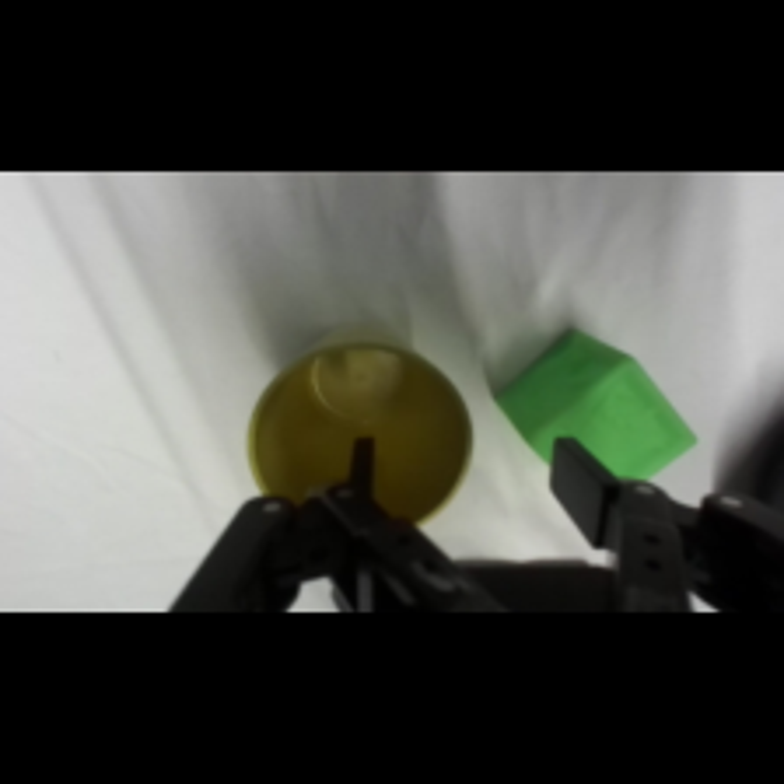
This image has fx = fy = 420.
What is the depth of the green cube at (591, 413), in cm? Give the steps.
Physical span ≈ 7.3 cm
Endpoints: (540, 358), (650, 476)
Apparent span = √((650 − 540)² + (476 − 358)²) = 161 px
Distance = focal length × physical span / apparent span = 420 × 7.3 / 161 = 19.0 cm
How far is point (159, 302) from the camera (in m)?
0.204
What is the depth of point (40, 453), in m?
0.229
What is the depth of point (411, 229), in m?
0.198
